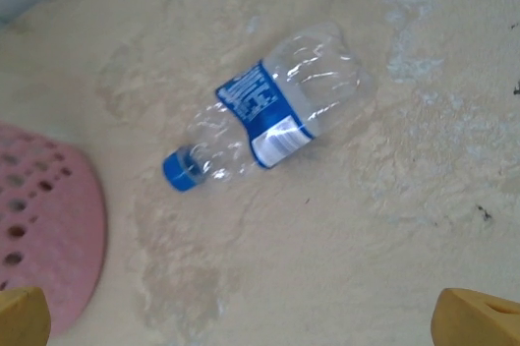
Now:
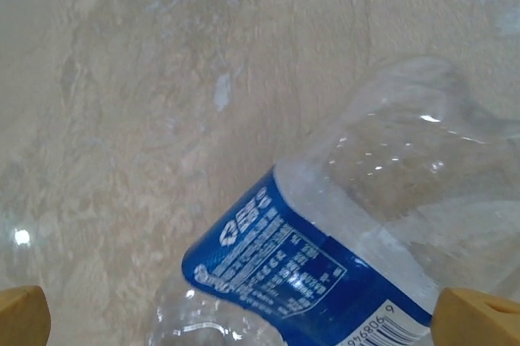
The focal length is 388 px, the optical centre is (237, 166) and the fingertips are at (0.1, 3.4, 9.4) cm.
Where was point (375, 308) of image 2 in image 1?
[284, 117]
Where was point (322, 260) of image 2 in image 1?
[269, 91]
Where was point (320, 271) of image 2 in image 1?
[267, 96]
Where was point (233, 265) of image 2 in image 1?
[235, 88]
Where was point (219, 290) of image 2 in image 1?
[227, 101]
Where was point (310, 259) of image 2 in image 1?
[264, 90]
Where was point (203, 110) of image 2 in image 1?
[239, 33]
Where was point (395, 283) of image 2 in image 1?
[294, 108]
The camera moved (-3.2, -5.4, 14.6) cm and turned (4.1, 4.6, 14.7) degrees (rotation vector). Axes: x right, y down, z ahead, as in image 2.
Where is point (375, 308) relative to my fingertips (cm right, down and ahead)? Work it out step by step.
Match in image 1: (284, 117)
Lens distortion: small
Corrected for the turn = (284, 117) rotated by (-4.1, -4.6, -14.7) degrees = (242, 139)
Parallax in y = 139 - 308 = -169 px
Pixels from centre = 139 - 166 = -27 px
Depth = (focal length * move down - pixels from centre * move ahead) / parallax = (388 * (-5.4) - (-27) * 14.6) / (-169) = (-2095.2 - (-394.2)) / (-169) = -1701 / (-169) = 10.1 cm
Right of the camera = (x - centre x) * depth / focal length = (375 - 237) * 10.1 / 388 = 3.6 cm
Down from the camera = (y - centre y) * depth / focal length = (308 - 166) * 10.1 / 388 = 3.7 cm
Offset = (right, down, depth) - fingertips = (3.6, 3.7, 10.1) - (0.1, 3.4, 9.4) = (3.5, 0.3, 0.7) cm
Would the fingertips close on that exact spot? maybe
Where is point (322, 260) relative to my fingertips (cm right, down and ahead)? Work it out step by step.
Match in image 1: (269, 91)
Lens distortion: small
Corrected for the turn = (269, 91) rotated by (-4.1, -4.6, -14.7) degrees = (222, 118)
Parallax in y = 118 - 260 = -142 px
Pixels from centre = 118 - 166 = -48 px
Depth = (focal length * move down - pixels from centre * move ahead) / parallax = (388 * (-5.4) - (-48) * 14.6) / (-142) = (-2095.2 - (-700.8)) / (-142) = -1394.4 / (-142) = 9.8 cm
Right of the camera = (x - centre x) * depth / focal length = (322 - 237) * 9.8 / 388 = 2.1 cm
Down from the camera = (y - centre y) * depth / focal length = (260 - 166) * 9.8 / 388 = 2.4 cm
Offset = (right, down, depth) - fingertips = (2.1, 2.4, 9.8) - (0.1, 3.4, 9.4) = (2.0, -1.0, 0.4) cm
Would the fingertips close on that exact spot? maybe
